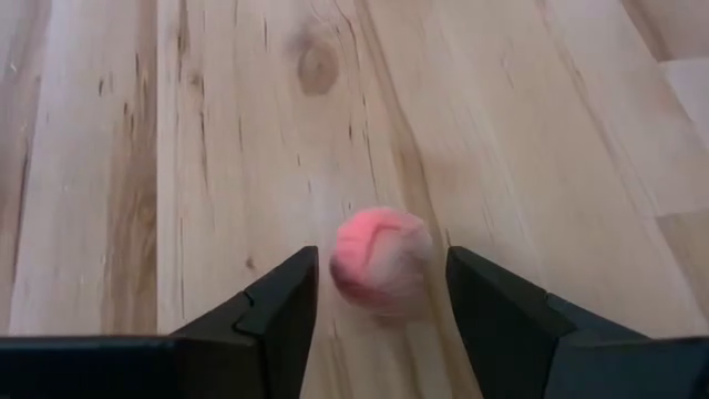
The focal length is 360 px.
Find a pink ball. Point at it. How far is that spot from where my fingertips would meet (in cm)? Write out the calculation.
Where the fingertips would meet: pixel (390, 265), depth ~ 11.0 cm
Pink ball: pixel (382, 254), depth ~ 10.6 cm
Forward = object depth - fingertip depth = 10.6 - 11.0 = -0.4 cm
Right of the fingertips ~ -0.2 cm
Down from the fingertips ~ -0.4 cm
Distance = sqrt(forward**2 + right**2 + down**2) = sqrt((-0.4)**2 + (-0.2)**2 + (-0.4)**2) = 0.6 cm
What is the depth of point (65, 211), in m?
0.122
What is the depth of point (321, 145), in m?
0.138
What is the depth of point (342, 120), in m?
0.142
